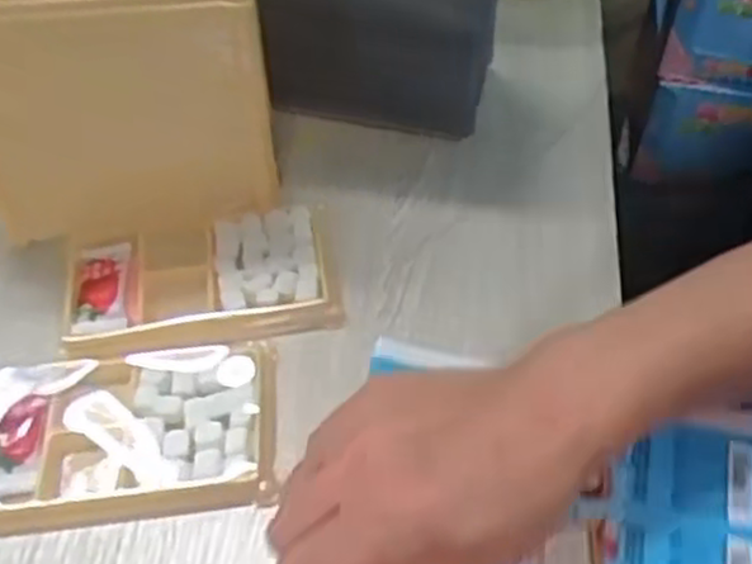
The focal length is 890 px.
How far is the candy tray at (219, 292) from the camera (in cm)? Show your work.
Endpoints: (64, 319), (336, 273)
Actual span ≈ 14.0 cm
Span in pixels = √((336 − 64)² + (319 − 273)²) = 276 px
Distance from the camera = focal length × actual span ÷ span in pixels = 890 × 14.0 ÷ 276 = 45.1 cm
